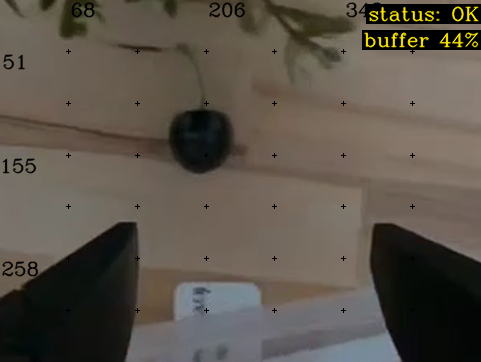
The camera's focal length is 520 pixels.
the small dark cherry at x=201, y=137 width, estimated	0.025 m.
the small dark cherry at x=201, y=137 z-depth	0.202 m.
